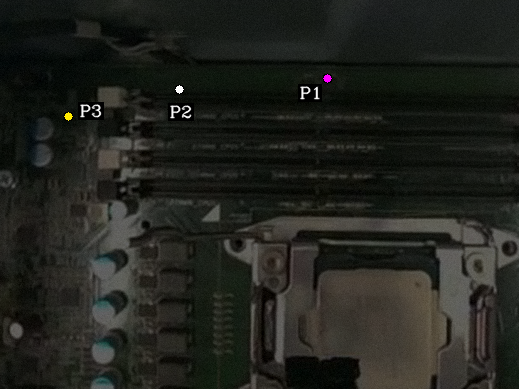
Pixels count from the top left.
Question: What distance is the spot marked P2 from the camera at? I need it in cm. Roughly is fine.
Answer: 23 cm.

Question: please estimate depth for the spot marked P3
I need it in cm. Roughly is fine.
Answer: 24 cm.

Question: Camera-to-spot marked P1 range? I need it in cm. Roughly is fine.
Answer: 23 cm.

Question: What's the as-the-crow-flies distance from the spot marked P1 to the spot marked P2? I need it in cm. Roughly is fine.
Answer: 5 cm.

